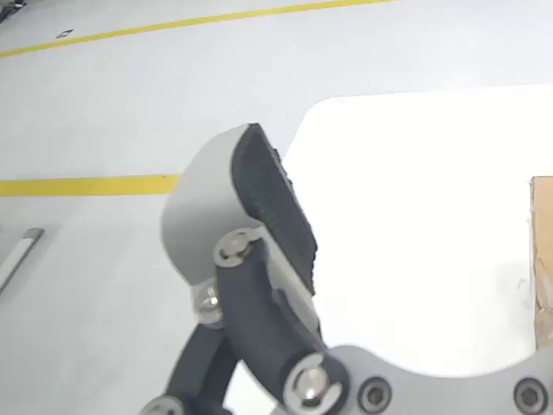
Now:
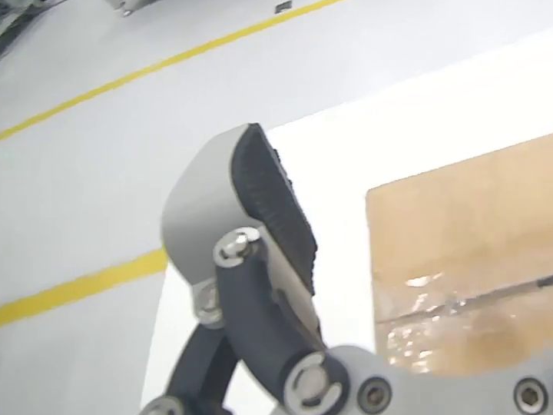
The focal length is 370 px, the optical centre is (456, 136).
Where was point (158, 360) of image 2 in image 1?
hidden
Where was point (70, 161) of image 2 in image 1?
[178, 73]
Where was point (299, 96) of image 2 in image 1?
[393, 72]
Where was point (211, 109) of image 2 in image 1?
[312, 62]
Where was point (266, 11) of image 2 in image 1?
out of view
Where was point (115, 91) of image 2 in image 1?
[232, 23]
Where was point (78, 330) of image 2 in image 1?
[145, 222]
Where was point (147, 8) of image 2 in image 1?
out of view
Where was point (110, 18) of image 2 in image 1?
out of view
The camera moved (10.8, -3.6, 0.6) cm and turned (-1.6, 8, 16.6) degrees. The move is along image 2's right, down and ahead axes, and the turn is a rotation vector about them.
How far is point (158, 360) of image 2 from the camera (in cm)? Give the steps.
Match in image 1: hidden, so can't triangulate
Depth ≈ 43.4 cm
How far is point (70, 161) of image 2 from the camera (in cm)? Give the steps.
Match in image 1: (178, 73)
Lens distortion: too large to triangulate
Depth ≈ 176.8 cm
